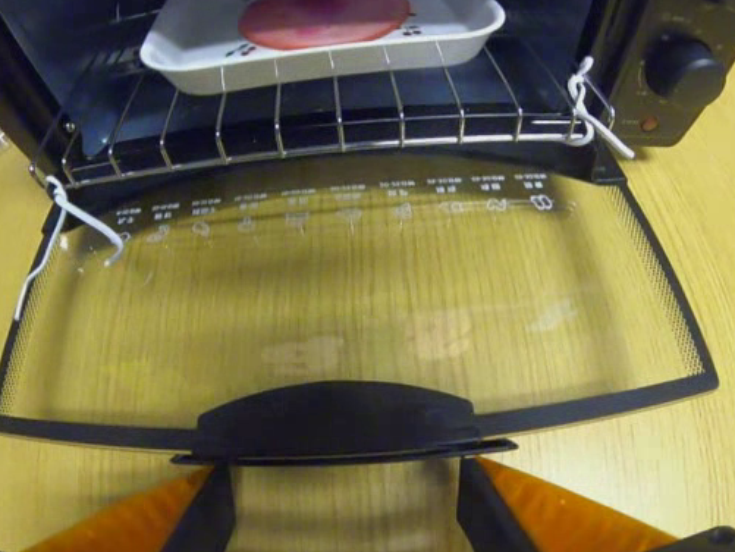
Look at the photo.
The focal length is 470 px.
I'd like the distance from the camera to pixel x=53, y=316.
7.4 inches
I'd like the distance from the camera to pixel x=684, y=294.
7.3 inches
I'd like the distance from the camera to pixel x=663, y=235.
8.1 inches
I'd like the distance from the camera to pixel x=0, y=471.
5.6 inches
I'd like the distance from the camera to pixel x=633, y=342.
6.9 inches
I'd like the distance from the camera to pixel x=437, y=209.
8.5 inches
